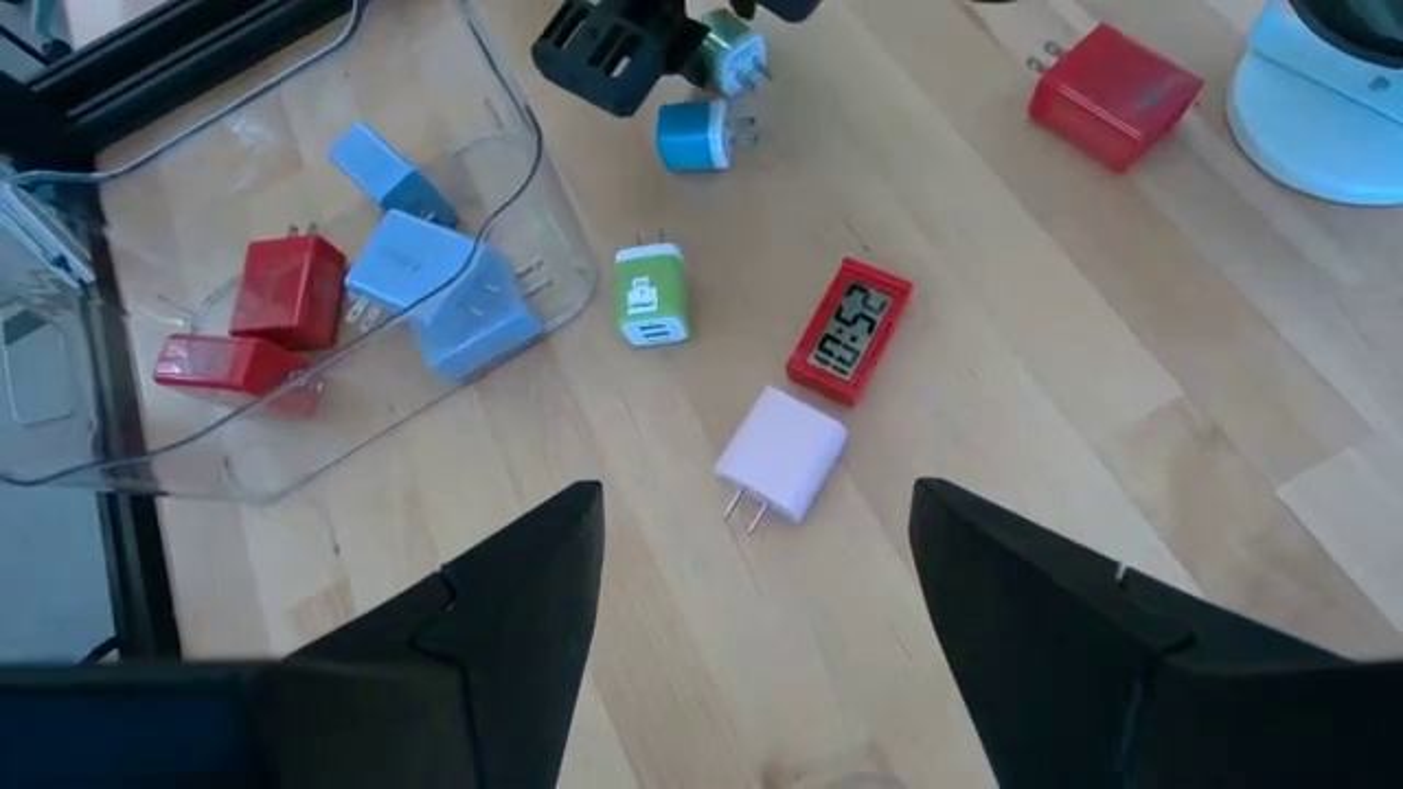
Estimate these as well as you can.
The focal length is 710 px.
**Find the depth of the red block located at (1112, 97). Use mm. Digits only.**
323

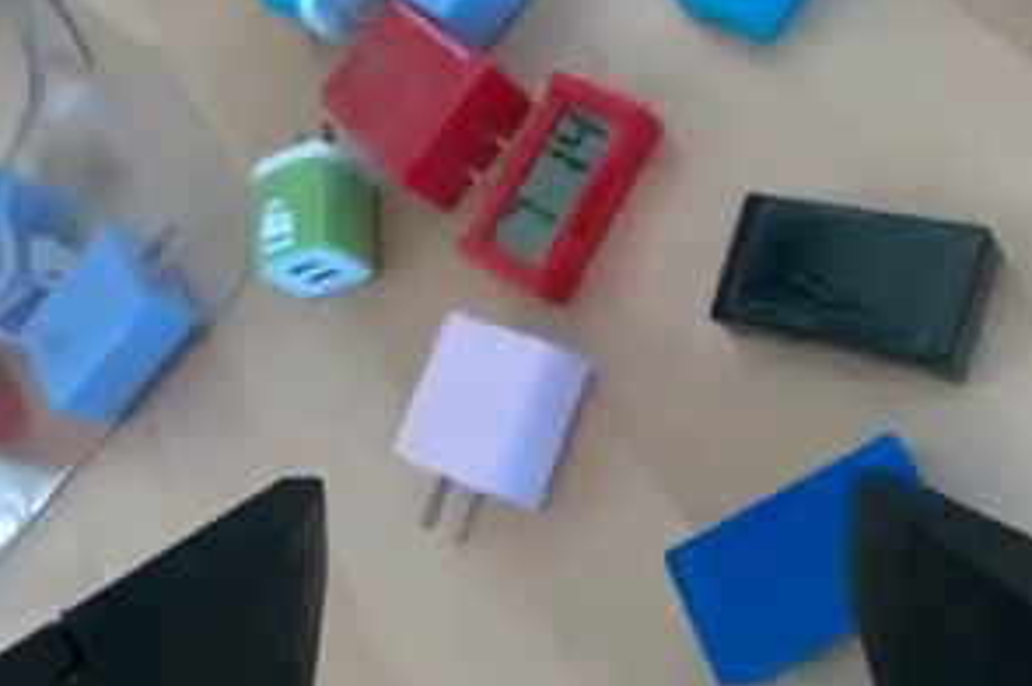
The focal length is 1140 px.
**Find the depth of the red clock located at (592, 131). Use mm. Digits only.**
332

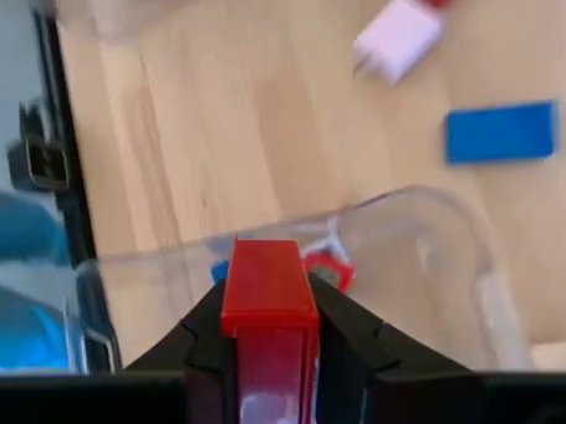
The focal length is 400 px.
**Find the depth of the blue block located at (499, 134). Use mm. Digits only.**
268

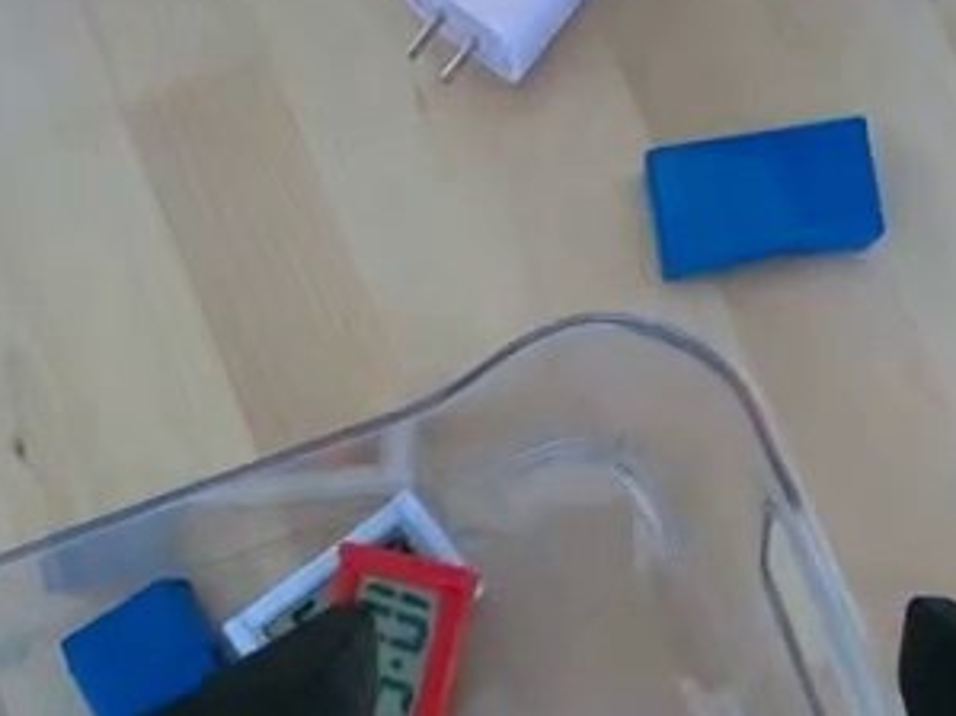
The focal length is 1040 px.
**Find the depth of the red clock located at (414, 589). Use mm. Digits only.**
263

